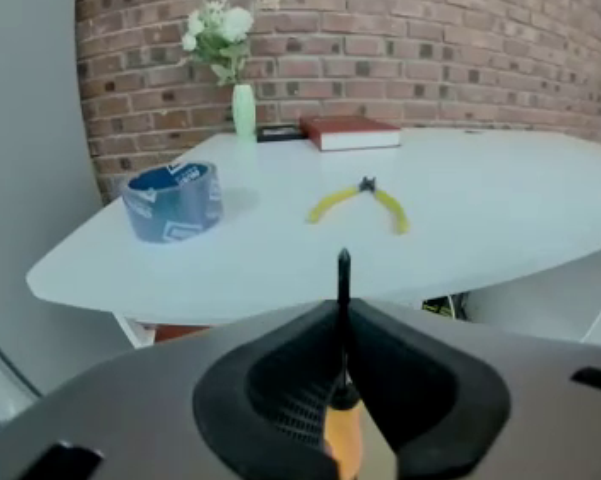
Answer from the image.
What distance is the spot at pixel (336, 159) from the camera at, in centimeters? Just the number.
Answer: 39.5
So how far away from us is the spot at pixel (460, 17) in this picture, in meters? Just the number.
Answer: 0.469
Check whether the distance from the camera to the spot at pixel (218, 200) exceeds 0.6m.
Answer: no
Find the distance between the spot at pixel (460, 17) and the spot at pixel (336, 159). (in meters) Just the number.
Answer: 0.638
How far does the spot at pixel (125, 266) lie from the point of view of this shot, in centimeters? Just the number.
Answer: 19.0
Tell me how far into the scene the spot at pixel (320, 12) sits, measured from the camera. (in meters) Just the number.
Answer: 0.489
